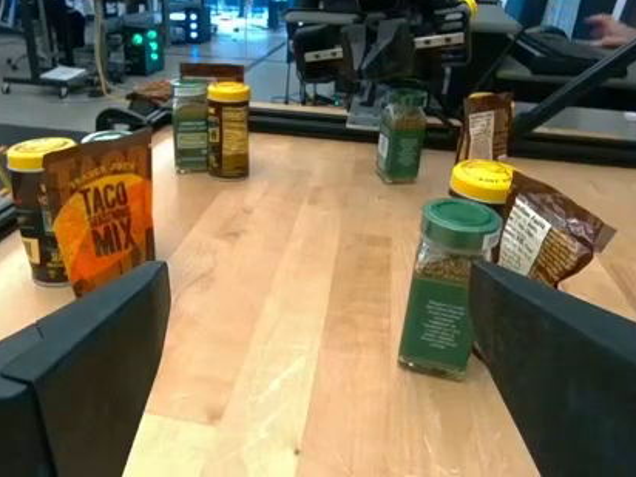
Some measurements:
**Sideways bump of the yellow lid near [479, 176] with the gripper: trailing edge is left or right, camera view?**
left

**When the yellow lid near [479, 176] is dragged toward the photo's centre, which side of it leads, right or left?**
left

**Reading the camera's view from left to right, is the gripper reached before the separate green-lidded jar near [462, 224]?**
yes

